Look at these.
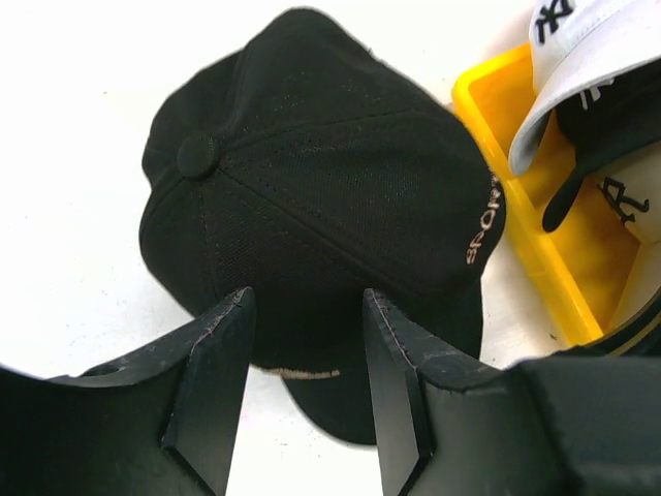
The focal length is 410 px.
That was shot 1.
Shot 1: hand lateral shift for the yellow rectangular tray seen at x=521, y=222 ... right: 6.7 inches
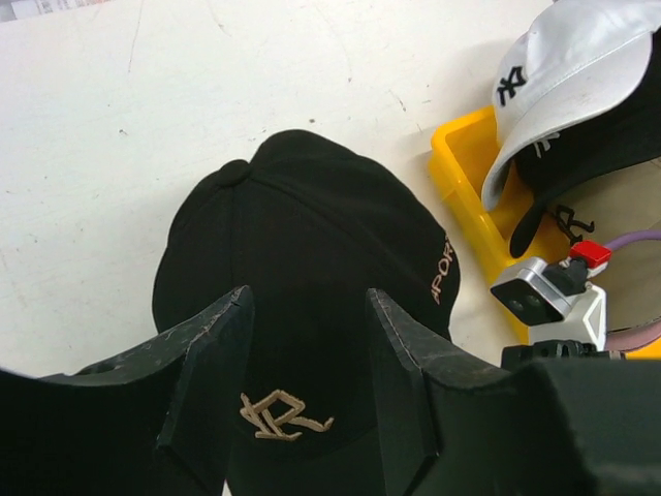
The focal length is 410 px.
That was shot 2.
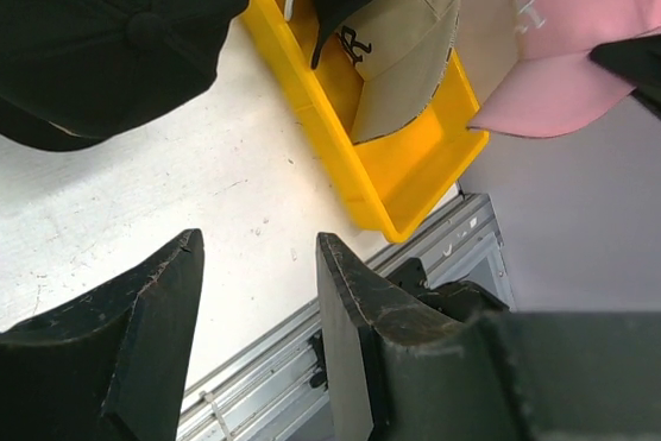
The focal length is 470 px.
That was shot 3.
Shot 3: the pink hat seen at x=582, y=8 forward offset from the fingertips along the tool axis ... 9.7 inches
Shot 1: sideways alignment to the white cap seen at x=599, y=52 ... right: 6.7 inches
